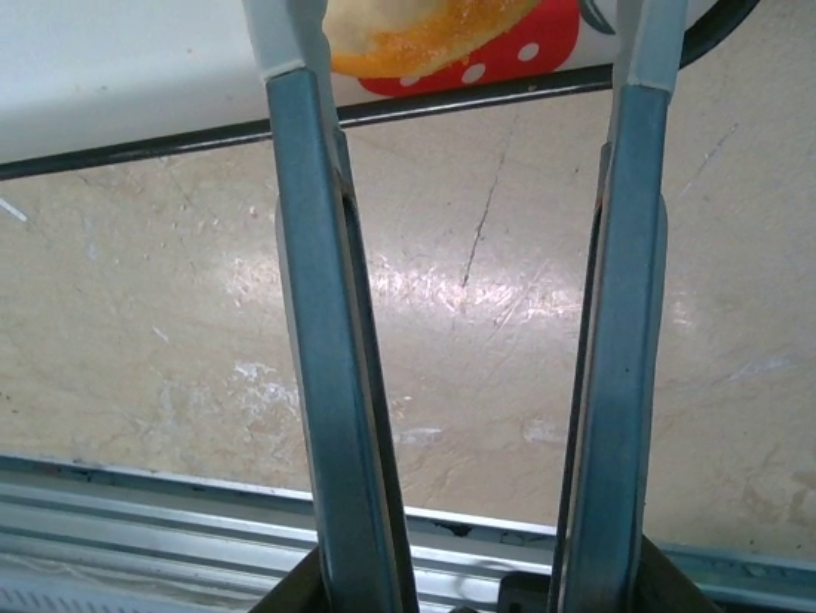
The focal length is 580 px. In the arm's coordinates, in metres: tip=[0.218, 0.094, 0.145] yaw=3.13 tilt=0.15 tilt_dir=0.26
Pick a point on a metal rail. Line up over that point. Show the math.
Metal rail: at (180, 520)
Spot straight below the gripper: (537, 251)
Offset right in the picture: about -0.200 m
Offset up in the picture: about -0.172 m
Picture right, in the arm's axes = (cos(yaw), sin(yaw)) = (cos(3.13), sin(3.13)) = (-1.000, 0.012)
Picture up, in the arm's axes = (-sin(yaw), cos(yaw)) = (-0.012, -1.000)
Move = offset right * picture right + offset up * picture up = -0.200 * (-1.000, 0.012) + (-0.172) * (-0.012, -1.000) = (0.202, 0.170) m
New position = tip + move = (0.218, 0.094) + (0.202, 0.170) = (0.420, 0.264) m
Distance to move = sqrt(0.202^2 + 0.170^2) = 0.264 m
Lined up already (within 0.02 m)? 0.264 >= 0.02, so no
